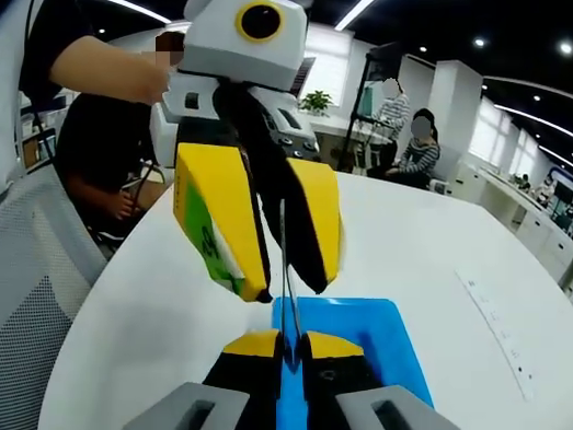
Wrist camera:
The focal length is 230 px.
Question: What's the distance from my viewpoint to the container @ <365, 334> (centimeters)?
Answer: Approximately 21.2 centimeters.

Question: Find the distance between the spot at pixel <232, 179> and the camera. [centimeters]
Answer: Approximately 7.0 centimeters.

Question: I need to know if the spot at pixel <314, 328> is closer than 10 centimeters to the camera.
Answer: No.

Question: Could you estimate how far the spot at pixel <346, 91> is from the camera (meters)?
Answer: Approximately 3.836 meters.

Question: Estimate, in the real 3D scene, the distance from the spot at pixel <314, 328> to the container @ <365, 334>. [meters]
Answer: Approximately 0.058 meters.

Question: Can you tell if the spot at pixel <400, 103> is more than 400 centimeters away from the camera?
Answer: No.

